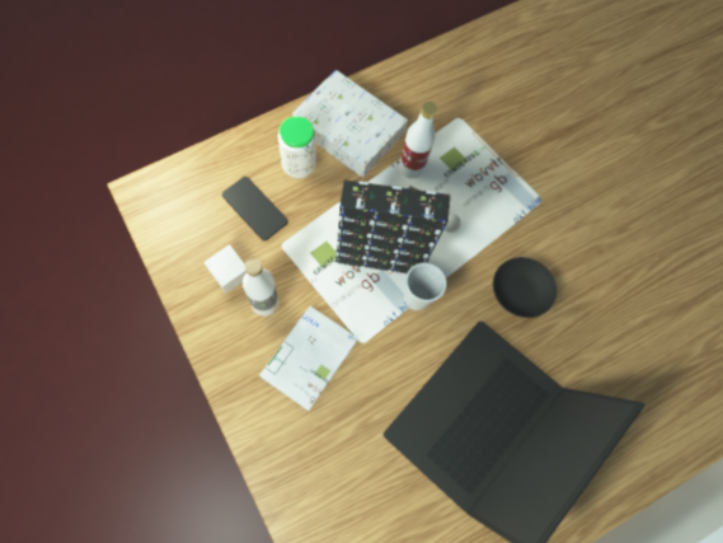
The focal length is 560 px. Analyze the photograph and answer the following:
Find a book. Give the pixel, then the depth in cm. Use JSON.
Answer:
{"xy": [309, 357], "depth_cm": 116.2}

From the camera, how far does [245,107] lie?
89.79 inches

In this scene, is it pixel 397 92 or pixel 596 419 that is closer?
pixel 596 419

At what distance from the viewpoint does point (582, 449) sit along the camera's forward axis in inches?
39.54

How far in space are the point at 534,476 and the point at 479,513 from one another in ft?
0.41

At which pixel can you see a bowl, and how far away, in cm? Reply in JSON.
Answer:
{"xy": [524, 288], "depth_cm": 125.6}

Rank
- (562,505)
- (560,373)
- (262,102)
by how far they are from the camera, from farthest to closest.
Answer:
(262,102) → (560,373) → (562,505)

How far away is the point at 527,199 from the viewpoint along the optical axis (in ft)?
4.38

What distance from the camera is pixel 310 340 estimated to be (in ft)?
3.85

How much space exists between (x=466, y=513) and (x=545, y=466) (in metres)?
0.18

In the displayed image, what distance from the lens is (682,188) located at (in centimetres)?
137.1

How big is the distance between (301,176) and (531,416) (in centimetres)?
72.0

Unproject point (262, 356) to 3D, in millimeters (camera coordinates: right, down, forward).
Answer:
(-210, 179, 1167)

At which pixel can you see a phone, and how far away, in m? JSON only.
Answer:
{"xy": [254, 207], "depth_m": 1.271}

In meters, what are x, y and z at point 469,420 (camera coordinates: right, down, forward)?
(0.216, 0.299, 1.142)

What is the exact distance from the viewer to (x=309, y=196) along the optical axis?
1.30 metres

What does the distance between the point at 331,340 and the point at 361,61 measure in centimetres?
159.5

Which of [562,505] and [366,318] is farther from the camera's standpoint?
[366,318]

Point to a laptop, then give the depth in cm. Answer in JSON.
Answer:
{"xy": [508, 438], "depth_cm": 113.6}

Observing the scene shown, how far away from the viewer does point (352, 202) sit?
0.98 metres

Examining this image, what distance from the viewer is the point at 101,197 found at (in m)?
2.10
